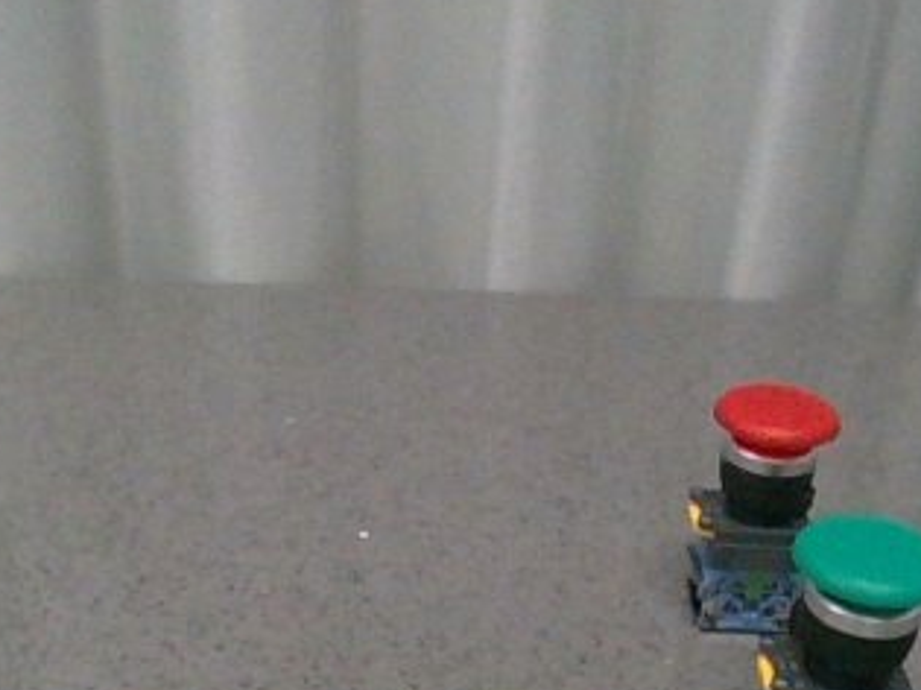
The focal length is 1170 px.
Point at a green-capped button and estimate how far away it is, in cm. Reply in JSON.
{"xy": [866, 559], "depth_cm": 27.1}
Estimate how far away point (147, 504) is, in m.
0.442
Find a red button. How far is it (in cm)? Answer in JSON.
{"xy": [776, 419], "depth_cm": 35.0}
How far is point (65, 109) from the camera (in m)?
0.657
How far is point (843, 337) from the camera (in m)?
0.617
